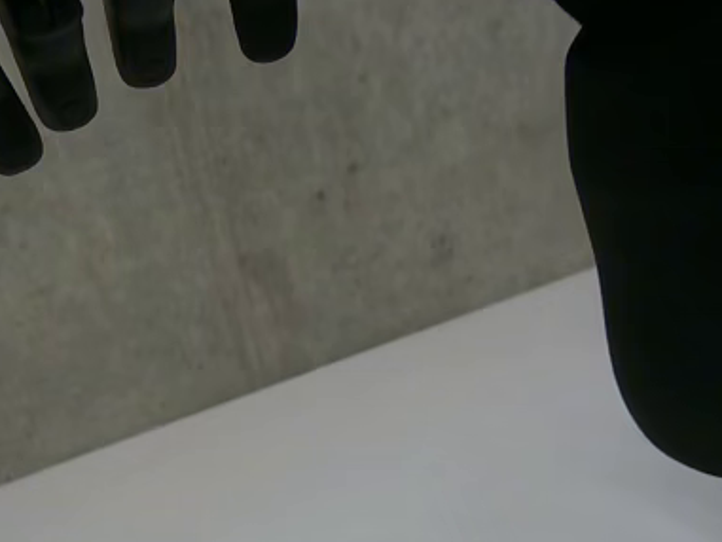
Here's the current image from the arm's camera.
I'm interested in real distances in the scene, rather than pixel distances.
The spot at pixel [131, 359] lies at a distance from the spot at pixel [501, 46] of about 17.8 inches.
Out of the spot at pixel [495, 518] and the spot at pixel [501, 46], closest to the camera is the spot at pixel [495, 518].
The scene depth at the spot at pixel [192, 93] is 24.4 inches.
As the crow flies, the spot at pixel [461, 302] to the spot at pixel [192, 93] is 13.0 inches.
Looking through the camera, the spot at pixel [544, 404] is about 20.2 inches away.
For the spot at pixel [251, 290] versus the spot at pixel [461, 302], the deeper object is the spot at pixel [461, 302].
